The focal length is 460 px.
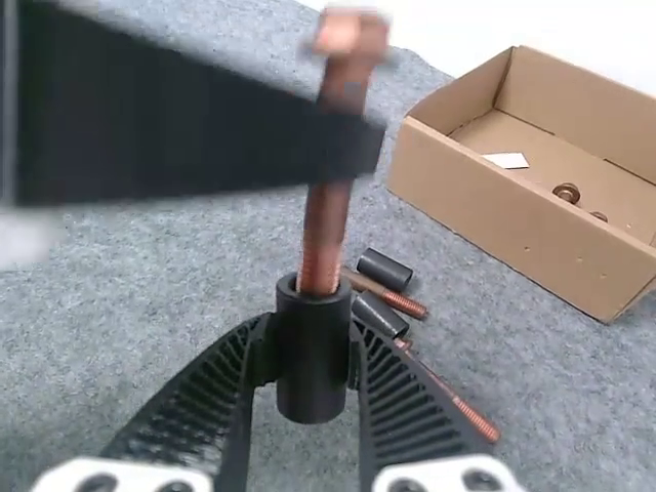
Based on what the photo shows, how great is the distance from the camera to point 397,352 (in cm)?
11.2

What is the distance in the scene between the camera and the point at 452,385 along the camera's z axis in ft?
0.888

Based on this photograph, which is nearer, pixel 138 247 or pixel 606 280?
pixel 606 280

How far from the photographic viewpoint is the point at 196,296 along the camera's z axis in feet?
0.964

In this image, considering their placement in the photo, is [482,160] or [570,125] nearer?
[482,160]

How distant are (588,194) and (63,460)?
414 mm

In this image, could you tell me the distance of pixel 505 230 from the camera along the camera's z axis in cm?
31.9

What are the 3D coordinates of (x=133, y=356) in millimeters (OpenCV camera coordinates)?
(-116, 63, 265)

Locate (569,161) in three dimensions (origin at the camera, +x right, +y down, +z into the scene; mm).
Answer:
(211, -77, 422)

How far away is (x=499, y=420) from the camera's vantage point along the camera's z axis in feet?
0.854

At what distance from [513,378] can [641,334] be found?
10.3 cm

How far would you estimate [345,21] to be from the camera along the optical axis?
3.84 inches

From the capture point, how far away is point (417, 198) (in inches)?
14.12

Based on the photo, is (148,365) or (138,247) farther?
(138,247)

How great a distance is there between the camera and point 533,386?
27.6cm

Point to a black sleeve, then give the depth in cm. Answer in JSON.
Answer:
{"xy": [310, 359], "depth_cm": 12.1}

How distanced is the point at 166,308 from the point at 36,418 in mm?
86

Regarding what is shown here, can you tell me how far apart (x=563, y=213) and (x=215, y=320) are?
0.222 meters
